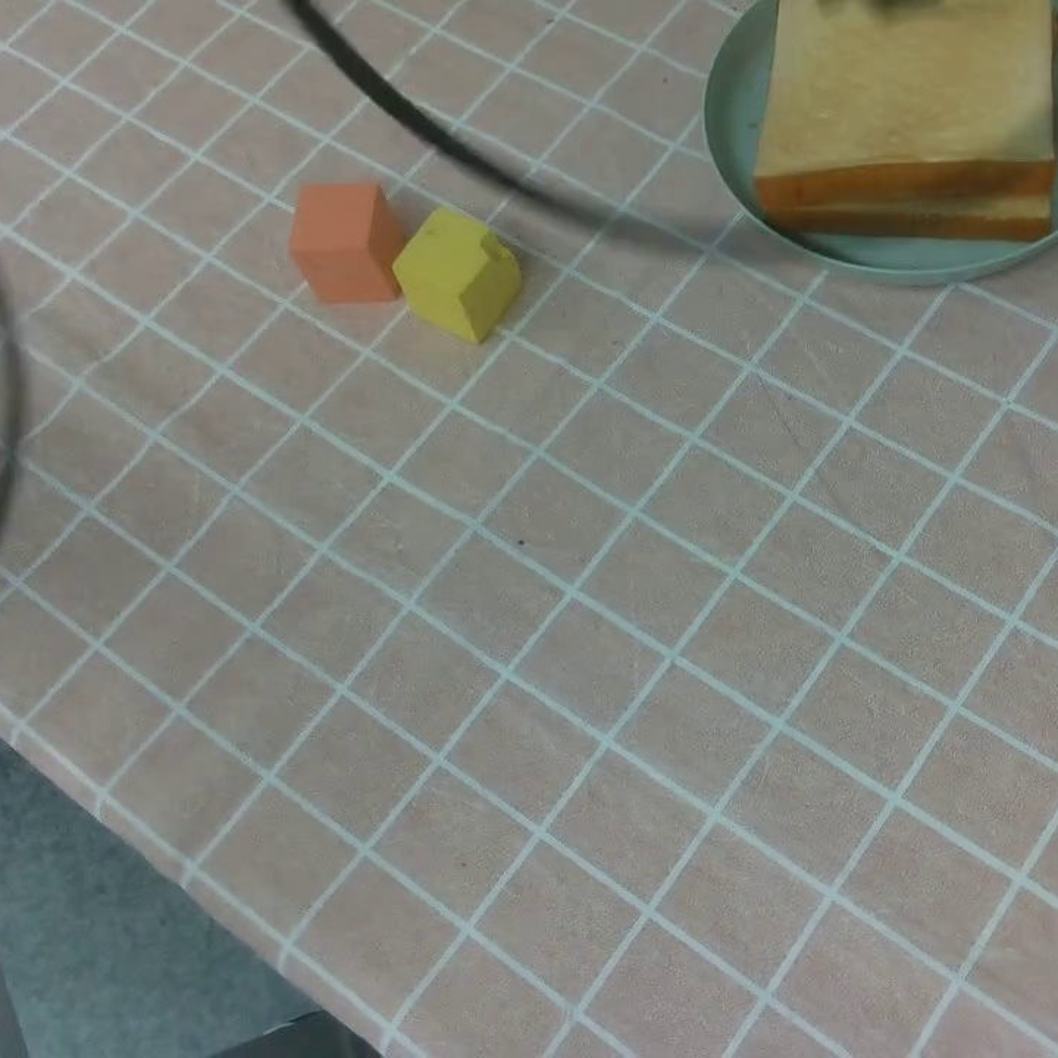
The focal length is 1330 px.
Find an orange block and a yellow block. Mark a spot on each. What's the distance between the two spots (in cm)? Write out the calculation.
Orange block: pixel (346, 229), depth ≈ 55.6 cm
Yellow block: pixel (457, 269), depth ≈ 54.2 cm
Offset in the image plane ≈ 5.2 cm
Depth offset = 55.6 - 54.2 = 1.4 cm
Total distance = √(offset in the image plane² + depth offset²) = √(5.2² + 1.4²) = 5.4 cm
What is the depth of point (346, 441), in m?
0.55
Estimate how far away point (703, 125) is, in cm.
58.7
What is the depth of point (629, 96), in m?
0.62
